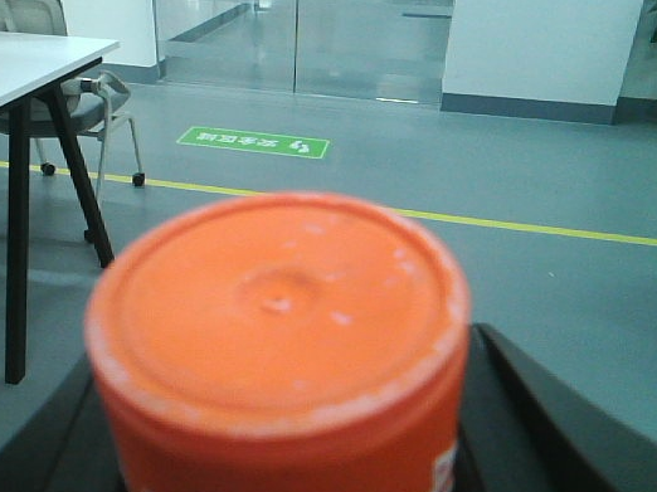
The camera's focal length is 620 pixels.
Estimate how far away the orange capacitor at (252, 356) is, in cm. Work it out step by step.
Actual span ≈ 4.4 cm
Endpoints: (89, 356), (466, 356)
Span in the image = 466 - 89 = 377 px
Distance = focal length × actual span / span in the image = 620 × 4.4 / 377 = 7.2 cm
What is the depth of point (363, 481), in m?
0.066
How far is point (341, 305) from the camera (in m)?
0.076
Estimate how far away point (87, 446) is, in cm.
8.0
